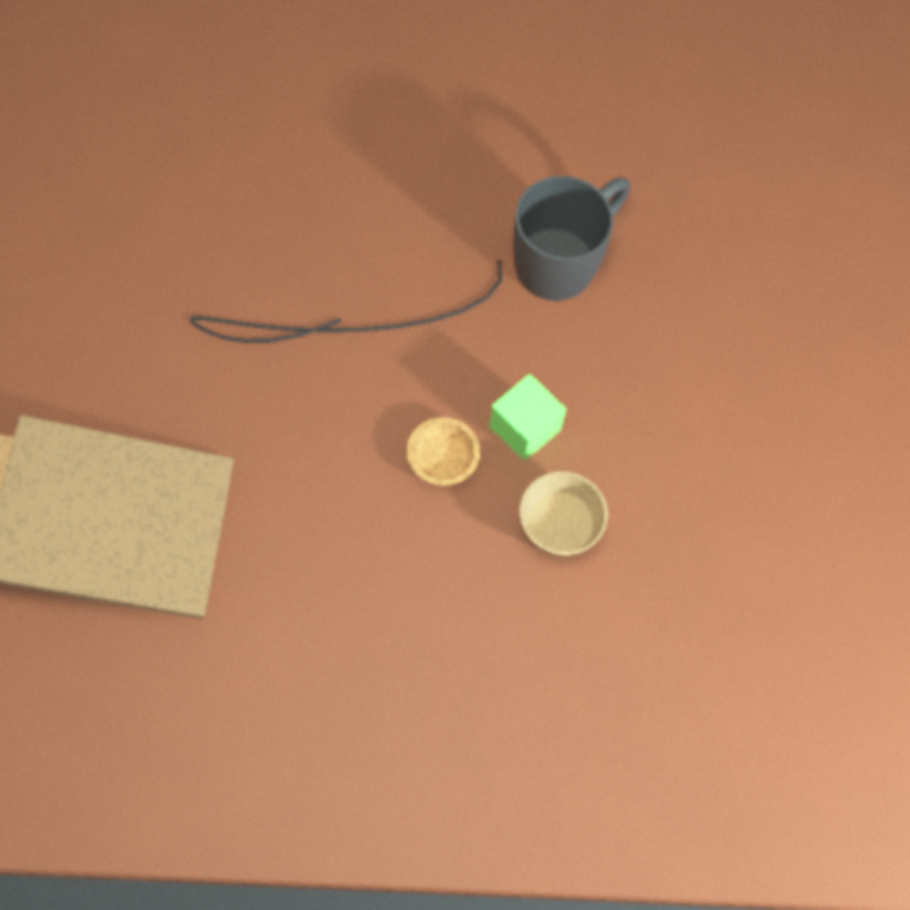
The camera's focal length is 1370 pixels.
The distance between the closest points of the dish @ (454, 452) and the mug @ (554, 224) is 0.124 m.
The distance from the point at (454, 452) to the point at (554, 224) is 0.205 m.
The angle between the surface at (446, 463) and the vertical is 90 degrees.
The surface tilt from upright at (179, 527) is 77 degrees.
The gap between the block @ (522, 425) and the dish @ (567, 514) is 0.025 m.
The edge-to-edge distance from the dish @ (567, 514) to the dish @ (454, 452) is 0.044 m.
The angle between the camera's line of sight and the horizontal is 67 degrees.
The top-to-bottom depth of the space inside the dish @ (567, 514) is 0.021 m.
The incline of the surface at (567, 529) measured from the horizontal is 0 degrees.
